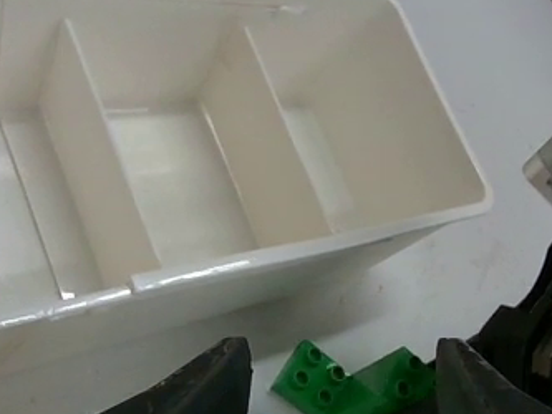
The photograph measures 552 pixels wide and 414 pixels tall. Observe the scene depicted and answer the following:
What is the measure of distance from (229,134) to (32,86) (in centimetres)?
9.8

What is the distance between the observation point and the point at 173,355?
1.038ft

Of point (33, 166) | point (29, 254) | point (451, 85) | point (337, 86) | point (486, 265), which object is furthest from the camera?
point (451, 85)

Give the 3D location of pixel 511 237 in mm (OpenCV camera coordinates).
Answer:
(178, 22, 473)

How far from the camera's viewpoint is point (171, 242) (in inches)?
13.41

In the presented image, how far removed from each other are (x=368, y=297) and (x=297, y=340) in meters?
0.060

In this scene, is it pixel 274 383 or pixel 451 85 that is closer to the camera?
pixel 274 383

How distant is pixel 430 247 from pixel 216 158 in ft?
0.507

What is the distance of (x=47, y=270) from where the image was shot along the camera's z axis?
1.014ft

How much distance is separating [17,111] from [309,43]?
0.513 feet

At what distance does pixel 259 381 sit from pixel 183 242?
0.081 metres

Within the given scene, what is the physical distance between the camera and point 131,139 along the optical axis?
1.183 feet

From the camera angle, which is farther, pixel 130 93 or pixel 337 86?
pixel 337 86

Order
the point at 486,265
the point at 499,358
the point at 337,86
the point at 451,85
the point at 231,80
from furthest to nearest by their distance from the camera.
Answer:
the point at 451,85 → the point at 486,265 → the point at 337,86 → the point at 231,80 → the point at 499,358

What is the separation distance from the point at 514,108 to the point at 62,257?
0.405 metres

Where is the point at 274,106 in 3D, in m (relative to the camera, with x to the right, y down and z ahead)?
(0.000, -0.049, 0.331)

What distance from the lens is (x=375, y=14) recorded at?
0.377 metres

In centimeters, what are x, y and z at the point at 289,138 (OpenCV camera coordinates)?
(0.7, -3.3, 32.5)

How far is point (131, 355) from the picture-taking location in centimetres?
30.8

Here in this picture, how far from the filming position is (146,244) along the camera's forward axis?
0.266 metres

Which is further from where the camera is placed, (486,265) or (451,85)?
(451,85)

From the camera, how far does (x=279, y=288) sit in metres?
0.333

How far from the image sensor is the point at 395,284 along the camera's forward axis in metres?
0.400
